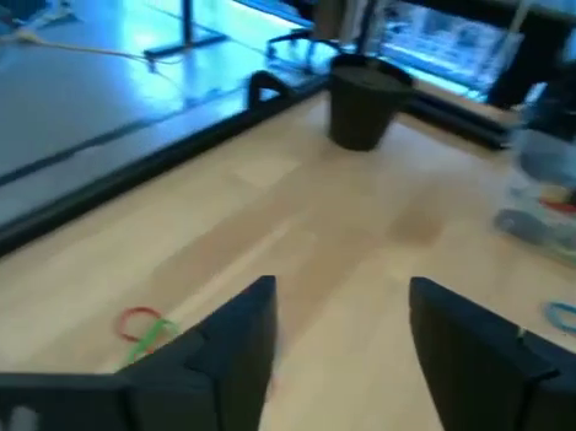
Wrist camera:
The plant pot has a width of 9.6 cm.
